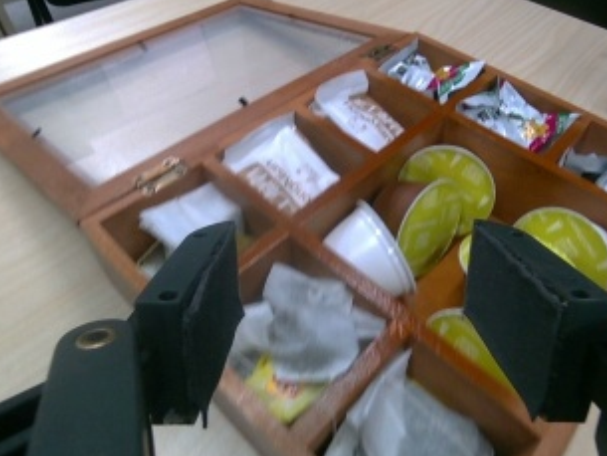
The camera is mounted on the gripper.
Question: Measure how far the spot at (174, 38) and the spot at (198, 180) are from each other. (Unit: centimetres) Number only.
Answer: 20.9

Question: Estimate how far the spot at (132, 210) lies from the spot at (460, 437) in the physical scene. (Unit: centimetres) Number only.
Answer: 16.5

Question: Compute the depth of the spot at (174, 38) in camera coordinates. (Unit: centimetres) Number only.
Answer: 36.5

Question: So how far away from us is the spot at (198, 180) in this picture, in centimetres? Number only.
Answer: 21.7

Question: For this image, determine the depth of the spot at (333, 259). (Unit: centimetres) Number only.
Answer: 18.2

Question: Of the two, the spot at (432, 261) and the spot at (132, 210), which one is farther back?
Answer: spot at (432, 261)

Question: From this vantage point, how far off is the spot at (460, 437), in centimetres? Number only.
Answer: 15.7

